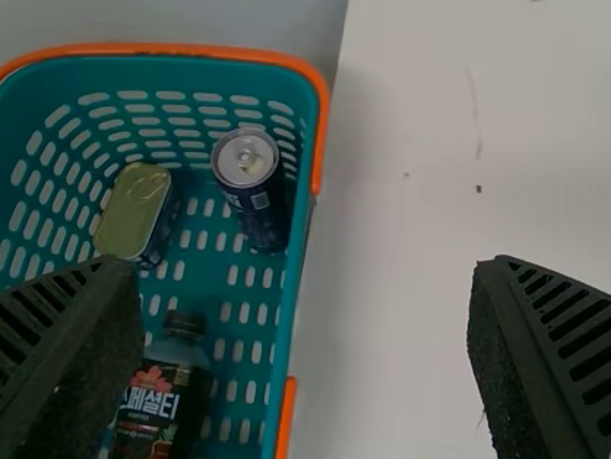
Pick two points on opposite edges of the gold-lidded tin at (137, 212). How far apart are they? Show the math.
Actual size ≈ 6.6 cm
Edge pixels: (108, 201), (172, 225)
Size in pixels = √((172 - 108)² + (225 - 201)²) = 68 px
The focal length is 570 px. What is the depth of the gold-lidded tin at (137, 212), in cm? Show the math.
Depth = focal length × actual size / size in pixels = 570 × 6.6 / 68 = 55.3 cm
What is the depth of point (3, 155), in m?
0.440
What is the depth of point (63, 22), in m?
0.622
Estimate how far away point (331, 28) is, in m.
0.625
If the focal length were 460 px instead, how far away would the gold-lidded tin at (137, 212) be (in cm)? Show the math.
Depth = focal length × actual size / size in pixels = 460 × 6.6 / 68 = 44.6 cm
